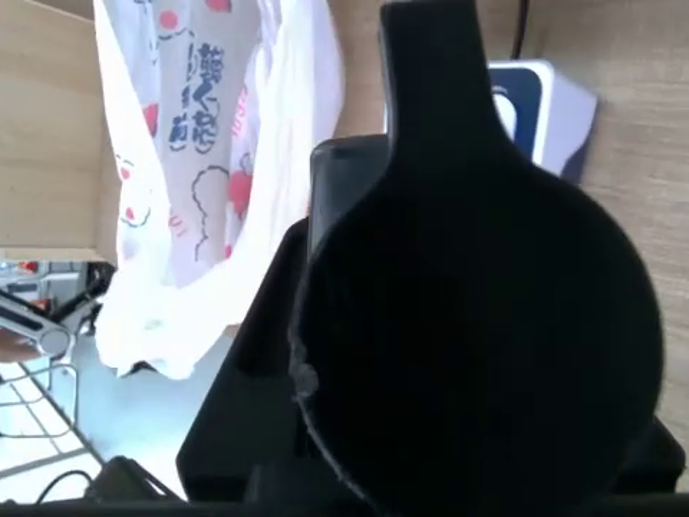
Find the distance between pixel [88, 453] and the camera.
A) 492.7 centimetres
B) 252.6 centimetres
B) 252.6 centimetres
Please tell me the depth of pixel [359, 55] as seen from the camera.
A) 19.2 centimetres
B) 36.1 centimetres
B) 36.1 centimetres
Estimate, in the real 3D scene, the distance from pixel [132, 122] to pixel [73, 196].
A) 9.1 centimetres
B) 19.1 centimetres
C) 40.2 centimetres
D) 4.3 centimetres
C) 40.2 centimetres
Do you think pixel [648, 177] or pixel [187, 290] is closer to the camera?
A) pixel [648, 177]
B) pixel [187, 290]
A) pixel [648, 177]
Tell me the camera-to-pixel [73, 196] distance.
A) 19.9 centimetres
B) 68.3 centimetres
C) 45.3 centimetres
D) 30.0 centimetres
B) 68.3 centimetres
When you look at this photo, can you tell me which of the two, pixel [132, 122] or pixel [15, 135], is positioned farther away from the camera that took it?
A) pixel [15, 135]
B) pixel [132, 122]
A) pixel [15, 135]
